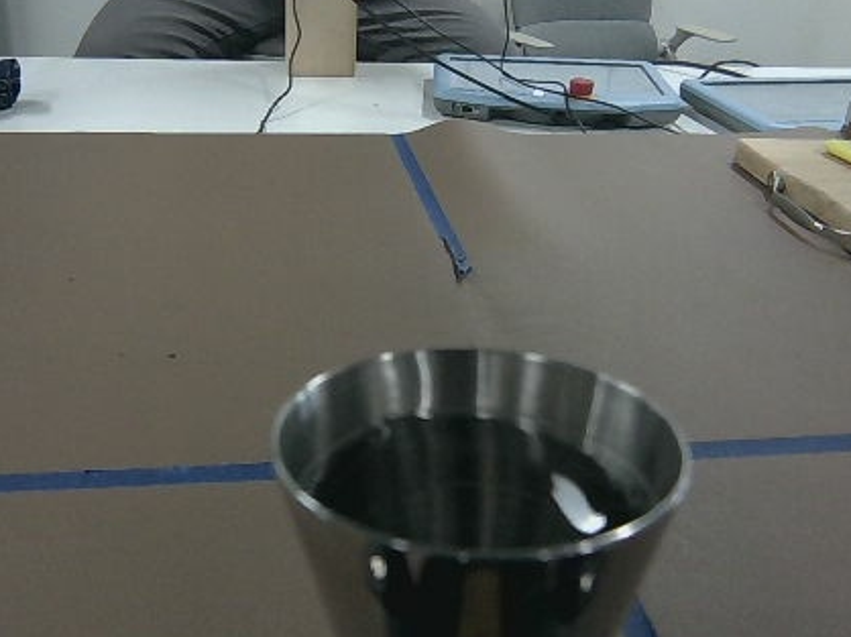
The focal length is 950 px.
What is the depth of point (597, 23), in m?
2.42
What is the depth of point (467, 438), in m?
0.20
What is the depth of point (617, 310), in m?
0.46
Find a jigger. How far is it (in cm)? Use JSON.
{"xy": [481, 497], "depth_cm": 19.8}
